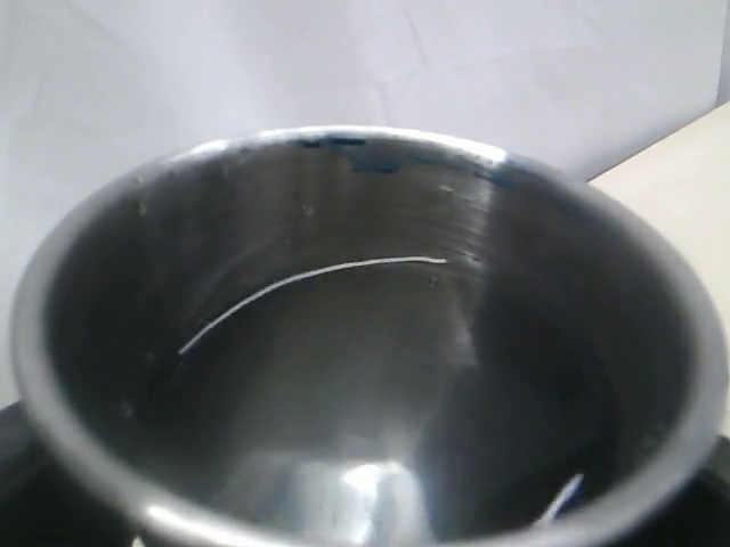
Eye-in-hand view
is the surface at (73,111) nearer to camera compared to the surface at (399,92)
Yep.

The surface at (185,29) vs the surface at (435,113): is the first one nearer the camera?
Yep.

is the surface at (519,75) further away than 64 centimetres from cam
Nope.

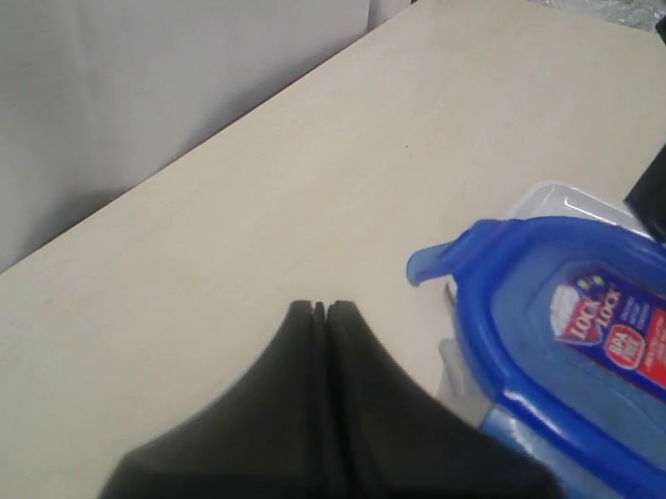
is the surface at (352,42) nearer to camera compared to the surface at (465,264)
Nope.

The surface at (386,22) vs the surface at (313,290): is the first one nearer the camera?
Nope.

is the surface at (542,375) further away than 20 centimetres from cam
Nope.

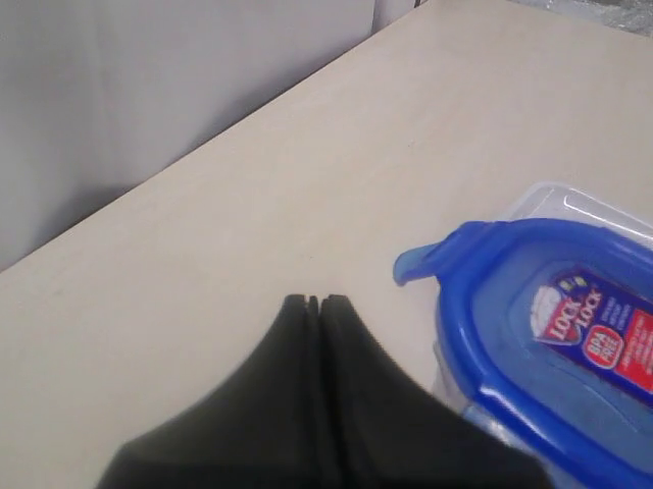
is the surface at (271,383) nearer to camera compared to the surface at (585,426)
Yep.

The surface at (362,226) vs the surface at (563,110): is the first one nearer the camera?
Yep.

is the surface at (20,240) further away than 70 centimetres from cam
Nope.

